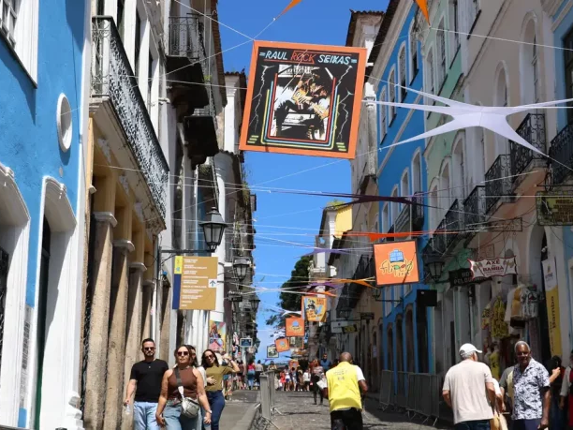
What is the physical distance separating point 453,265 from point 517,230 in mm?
5922

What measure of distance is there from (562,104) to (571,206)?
230cm

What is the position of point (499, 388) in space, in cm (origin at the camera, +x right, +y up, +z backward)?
(238, -193, -1063)

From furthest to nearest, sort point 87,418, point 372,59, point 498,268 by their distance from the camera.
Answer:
point 372,59
point 498,268
point 87,418

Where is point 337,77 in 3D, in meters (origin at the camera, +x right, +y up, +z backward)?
(0.67, 1.81, -12.60)

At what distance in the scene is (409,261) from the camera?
2498cm

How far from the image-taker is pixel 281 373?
58.3 meters

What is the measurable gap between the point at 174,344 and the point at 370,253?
1748 cm

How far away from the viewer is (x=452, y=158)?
24.8 m

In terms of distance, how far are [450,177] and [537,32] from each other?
784cm

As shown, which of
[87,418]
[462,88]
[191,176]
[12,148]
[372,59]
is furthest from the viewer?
[372,59]

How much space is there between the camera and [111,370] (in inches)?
564

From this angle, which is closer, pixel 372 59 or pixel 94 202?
pixel 94 202

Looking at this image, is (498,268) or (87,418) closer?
(87,418)

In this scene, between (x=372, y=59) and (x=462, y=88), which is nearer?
(x=462, y=88)

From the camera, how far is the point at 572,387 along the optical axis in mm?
12493

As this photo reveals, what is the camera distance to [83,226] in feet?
39.4

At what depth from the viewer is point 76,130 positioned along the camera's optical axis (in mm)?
11480

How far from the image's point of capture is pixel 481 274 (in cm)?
1785

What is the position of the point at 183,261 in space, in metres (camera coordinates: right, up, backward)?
(-2.36, -1.08, -22.13)

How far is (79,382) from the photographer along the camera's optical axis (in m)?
11.7

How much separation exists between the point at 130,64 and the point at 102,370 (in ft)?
15.9

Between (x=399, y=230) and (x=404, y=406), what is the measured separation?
8.24 meters
